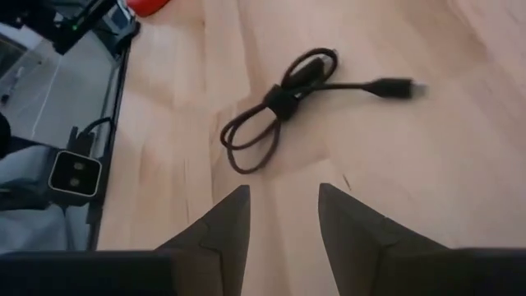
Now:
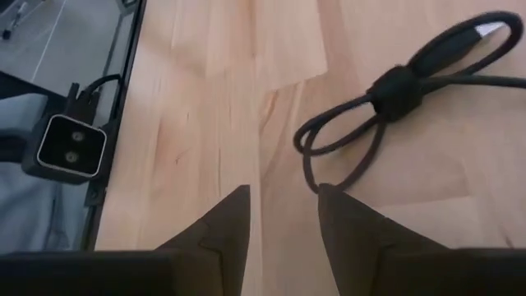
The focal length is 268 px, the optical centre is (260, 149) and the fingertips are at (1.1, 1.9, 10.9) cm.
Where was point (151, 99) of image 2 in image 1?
[135, 132]
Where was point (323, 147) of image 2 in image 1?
[246, 143]
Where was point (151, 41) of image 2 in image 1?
[134, 86]
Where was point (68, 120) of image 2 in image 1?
[71, 154]
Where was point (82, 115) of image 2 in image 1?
[81, 150]
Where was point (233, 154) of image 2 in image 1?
[193, 162]
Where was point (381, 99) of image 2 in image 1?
[271, 105]
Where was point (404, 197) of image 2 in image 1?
[295, 166]
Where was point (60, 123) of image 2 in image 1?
[65, 157]
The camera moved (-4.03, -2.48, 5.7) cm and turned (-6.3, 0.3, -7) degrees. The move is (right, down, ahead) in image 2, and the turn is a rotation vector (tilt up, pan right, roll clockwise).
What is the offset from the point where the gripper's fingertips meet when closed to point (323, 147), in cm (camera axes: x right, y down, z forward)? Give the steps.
In image 1: (246, 143)
Lens distortion: small
Without the rotation = (246, 143) rotated by (6.3, -0.3, 7) degrees = (247, 112)
Shift in x = 247 − 323 = -76 px
Pixels from centre = 247 − 260 = -13 px
Depth = (focal length × move right − pixels from centre × move ahead) ÷ shift = (268 × (-4.03) − (-13) × 5.7) ÷ (-76) = (-1080.04 − (-74.1)) ÷ (-76) = -1005.94 ÷ (-76) = 13.2 cm
Right of the camera = (x − centre x) × depth ÷ focal length = (323 − 260) × 13.2 ÷ 268 = 3.1 cm
Down from the camera = (y − centre y) × depth ÷ focal length = (147 − 149) × 13.2 ÷ 268 = -0.1 cm
Offset = (right, down, depth) − fingertips = (3.1, -0.1, 13.2) − (1.1, 1.9, 10.9) = (2.0, -2.0, 2.3) cm
Would closing now pinch that exact spot? no
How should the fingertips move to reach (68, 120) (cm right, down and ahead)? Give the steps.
In image 1: (71, 154)
Lens distortion: small
Without the rotation = (71, 154) rotated by (6.3, -0.3, 7) degrees = (70, 101)
Shift in y = 101 − 120 = -19 px
Pixels from centre = 101 − 149 = -48 px
Depth = (focal length × move down − pixels from centre × move ahead) ÷ shift = (268 × (-2.48) − (-48) × 5.7) ÷ (-19) = (-664.64 − (-273.6)) ÷ (-19) = -391.04 ÷ (-19) = 20.6 cm
Right of the camera ≈ -15.0 cm
Down from the camera ≈ -2.3 cm
Offset = (right, down, depth) − fingertips = (-15.0, -2.3, 20.6) − (1.1, 1.9, 10.9) = (-16.1, -4.2, 9.7) cm
Would closing now pinch that exact spot? no
